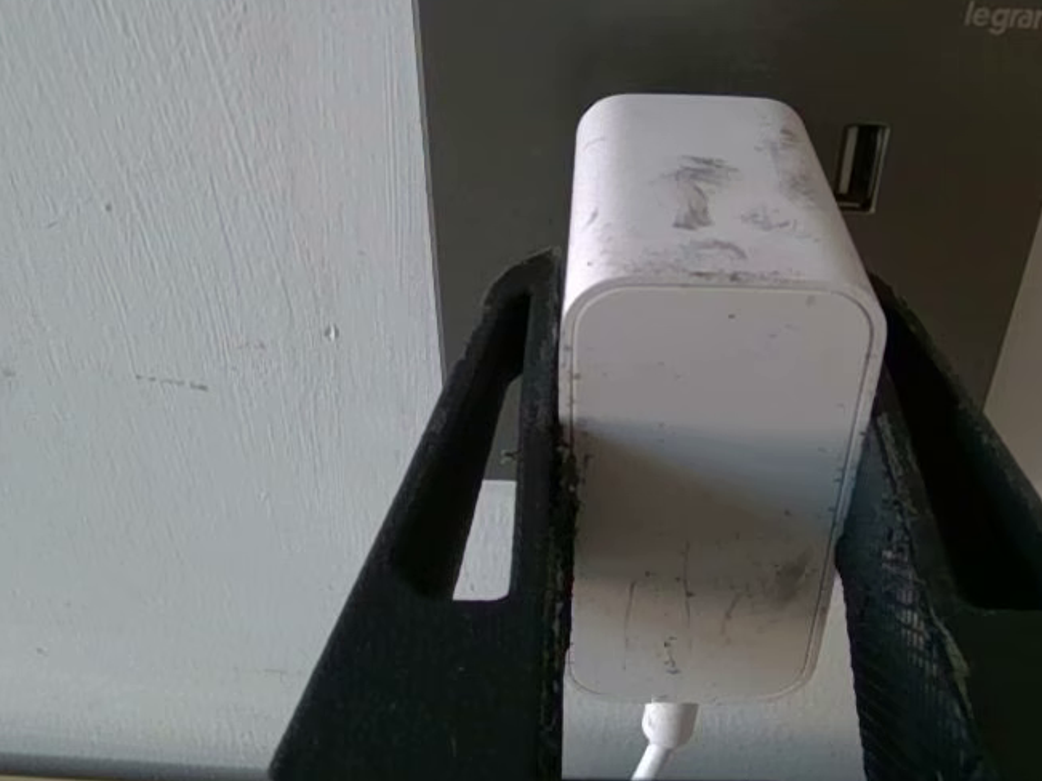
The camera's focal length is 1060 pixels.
What is the length of the small white rounded adapter at its widest or tallest, whichever is longer? In inches, please. Return JSON.
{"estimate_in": 3}
need width of the small white rounded adapter
In inches, please. Return JSON.
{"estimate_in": 1}
The dark grey square wall socket is how far from the camera? In inches, please. Return JSON.
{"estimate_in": 6}
Range to the small white rounded adapter? In inches, please. Return JSON.
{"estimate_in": 4}
